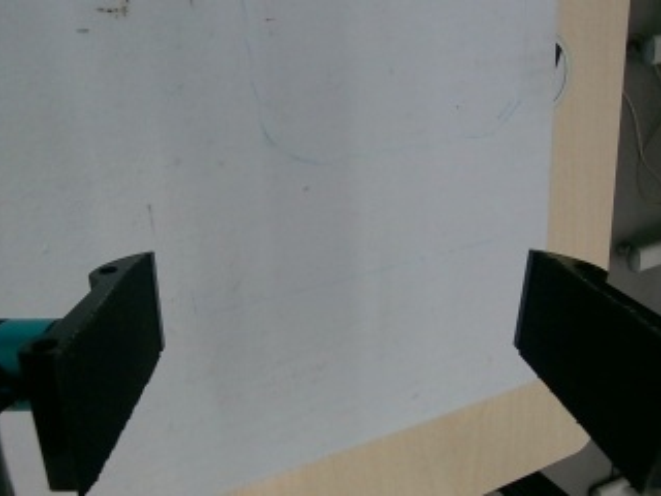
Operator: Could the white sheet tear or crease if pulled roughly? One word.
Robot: Yes
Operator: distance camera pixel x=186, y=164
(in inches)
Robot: 8.7 inches
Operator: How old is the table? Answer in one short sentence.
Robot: I can't tell the table's age from a photo.
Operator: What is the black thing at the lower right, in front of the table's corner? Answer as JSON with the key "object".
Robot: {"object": "gripper finger"}
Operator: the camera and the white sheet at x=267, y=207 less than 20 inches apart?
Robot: yes
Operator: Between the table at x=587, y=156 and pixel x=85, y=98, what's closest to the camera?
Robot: pixel x=85, y=98
